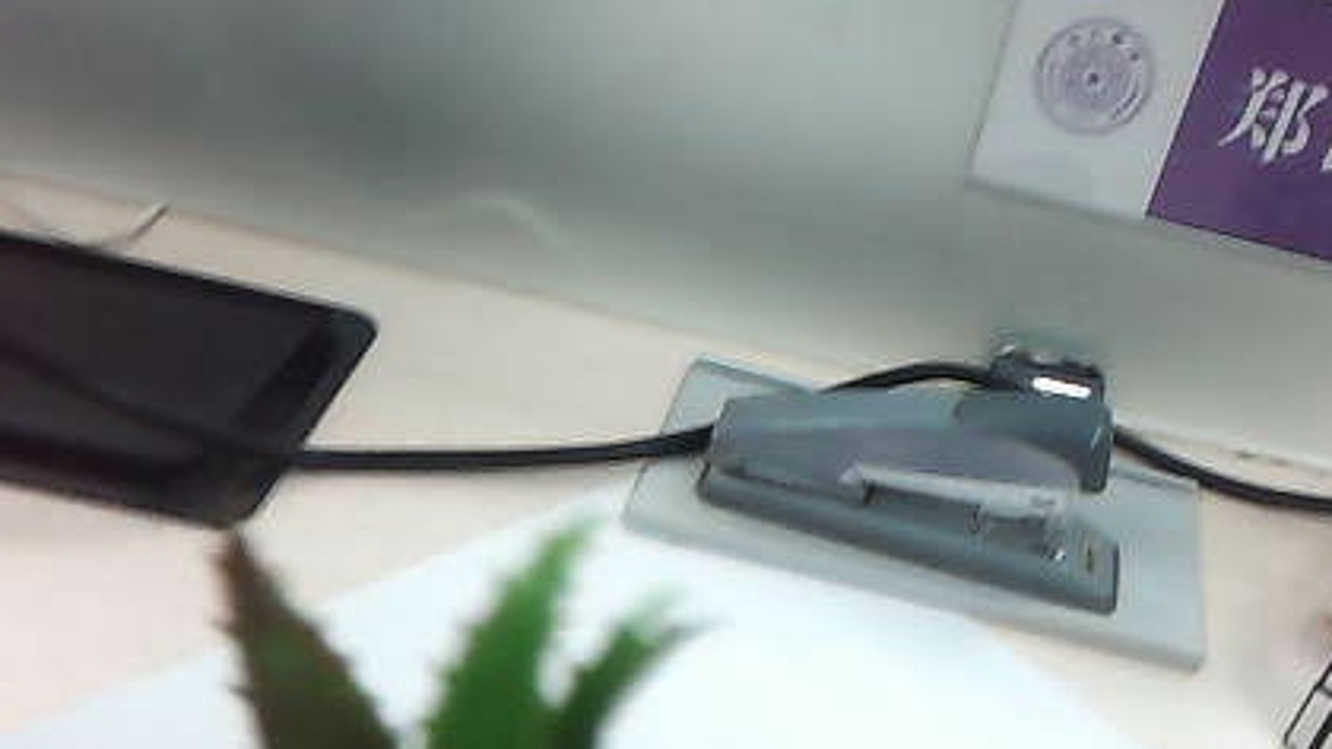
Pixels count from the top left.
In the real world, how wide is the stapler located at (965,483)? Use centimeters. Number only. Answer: 5.1
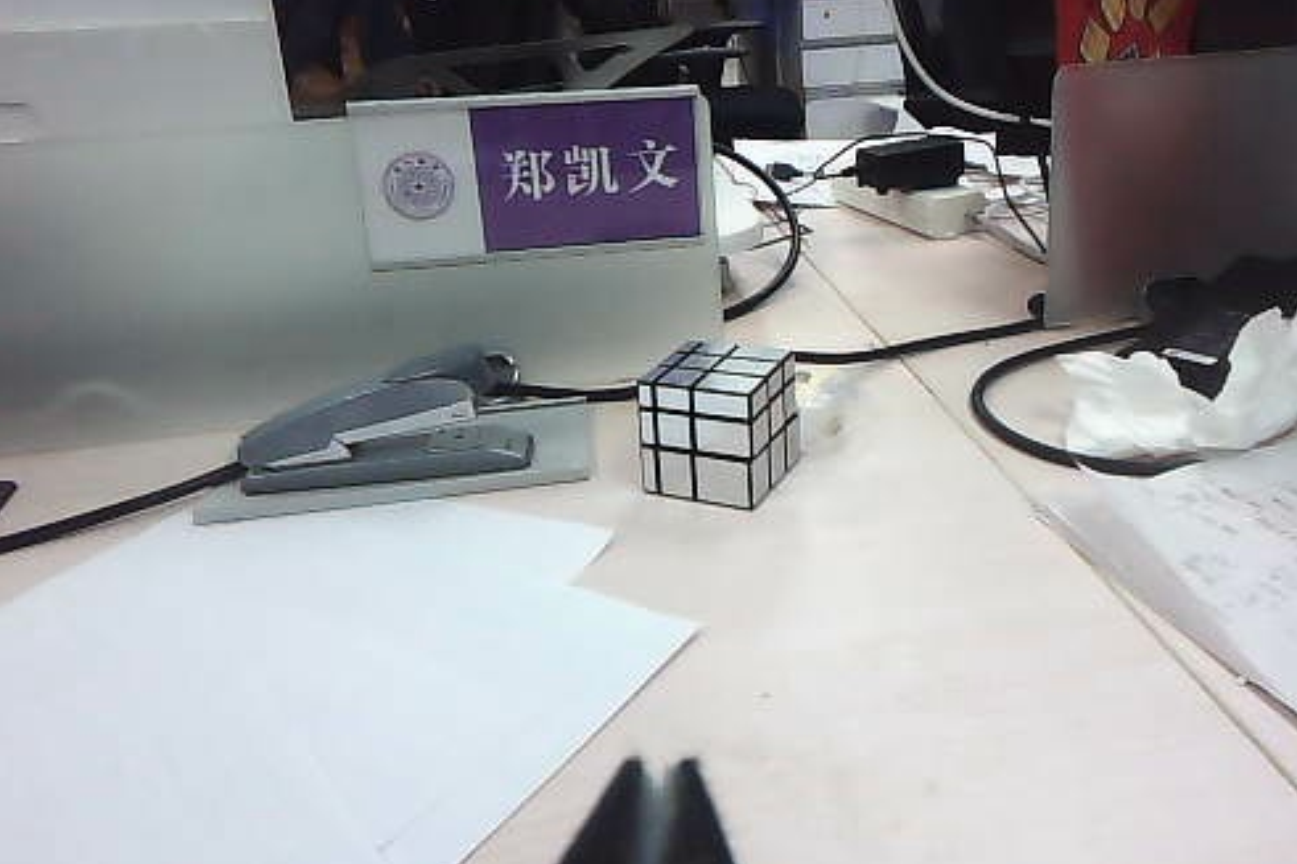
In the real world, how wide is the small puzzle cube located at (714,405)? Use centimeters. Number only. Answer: 7.4
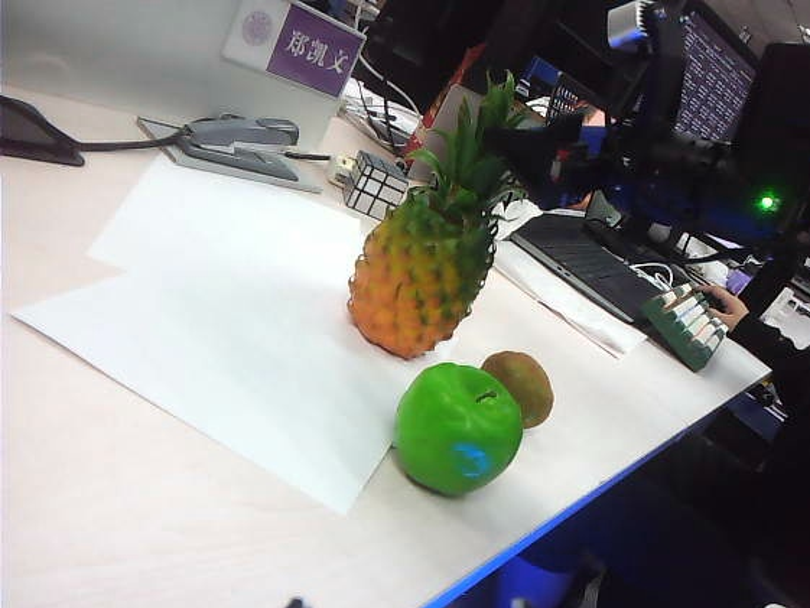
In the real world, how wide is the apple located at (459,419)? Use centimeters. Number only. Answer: 7.5
